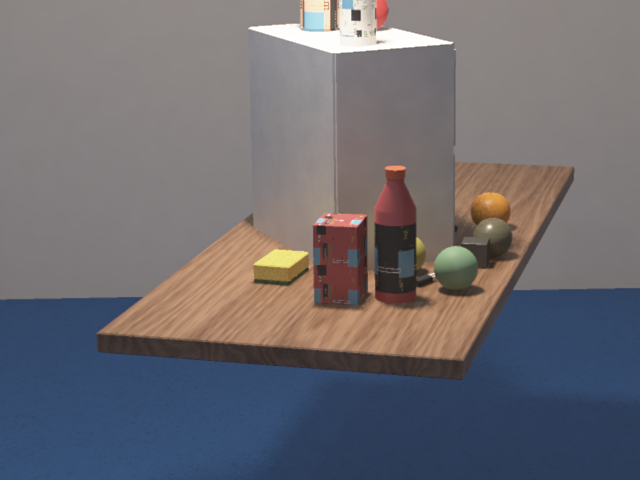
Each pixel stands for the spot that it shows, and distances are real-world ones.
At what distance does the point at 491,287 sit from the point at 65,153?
108.17 inches

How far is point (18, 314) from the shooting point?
195.84 inches

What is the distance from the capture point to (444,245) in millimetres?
2649

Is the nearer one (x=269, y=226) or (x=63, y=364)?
(x=269, y=226)

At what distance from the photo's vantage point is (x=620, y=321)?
481.9 cm

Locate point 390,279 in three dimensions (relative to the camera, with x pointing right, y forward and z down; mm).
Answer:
(104, 2415, 58)

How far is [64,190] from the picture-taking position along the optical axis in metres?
5.047

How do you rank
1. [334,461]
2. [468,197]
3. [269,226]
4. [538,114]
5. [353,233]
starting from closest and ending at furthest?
[353,233], [269,226], [468,197], [334,461], [538,114]

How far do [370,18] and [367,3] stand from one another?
24 mm

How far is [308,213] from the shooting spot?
2.649m

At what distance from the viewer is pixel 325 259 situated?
7.907 ft

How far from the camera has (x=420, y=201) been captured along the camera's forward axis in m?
2.612

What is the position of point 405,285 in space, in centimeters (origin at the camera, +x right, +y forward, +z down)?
(12.6, 241.9, 6.7)

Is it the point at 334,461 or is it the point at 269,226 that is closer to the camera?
the point at 269,226

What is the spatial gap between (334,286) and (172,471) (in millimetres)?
1478

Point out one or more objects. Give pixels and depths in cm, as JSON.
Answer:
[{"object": "block", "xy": [478, 249], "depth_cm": 259.1}, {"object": "box", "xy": [340, 258], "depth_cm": 240.4}]

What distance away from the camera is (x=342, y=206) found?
2554mm

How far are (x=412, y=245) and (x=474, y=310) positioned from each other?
0.132m
